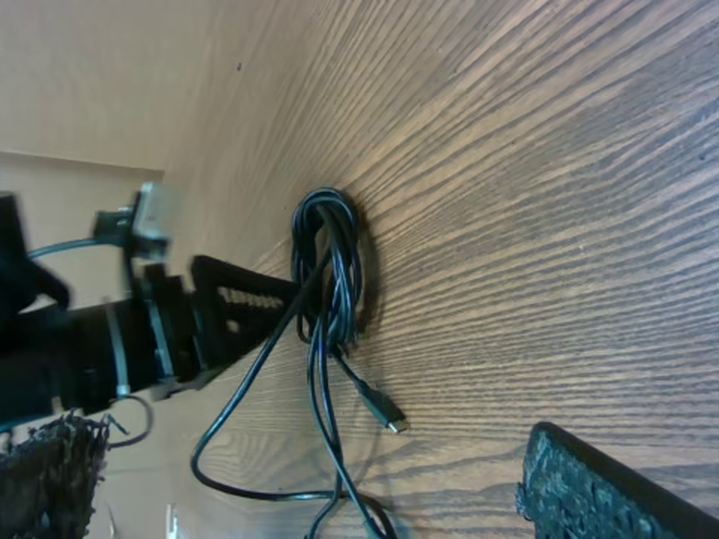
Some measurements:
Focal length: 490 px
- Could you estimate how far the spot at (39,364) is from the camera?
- Maybe 23.4 centimetres.
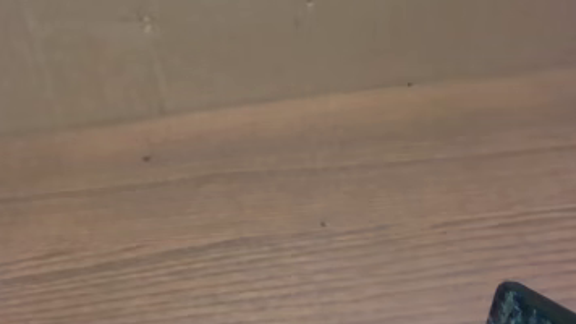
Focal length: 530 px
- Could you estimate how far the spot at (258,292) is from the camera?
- Maybe 36.2 centimetres.
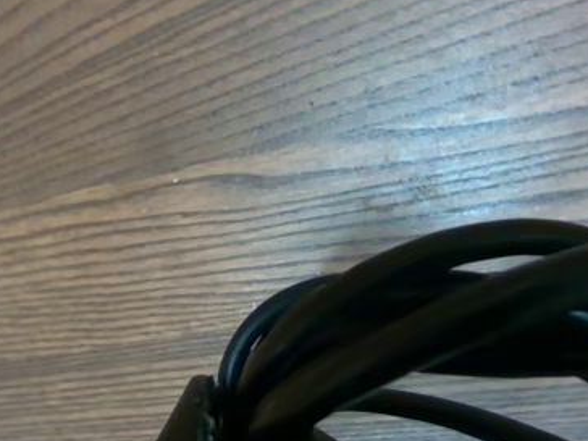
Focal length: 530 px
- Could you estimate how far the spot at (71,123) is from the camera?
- Maybe 24.0 centimetres.
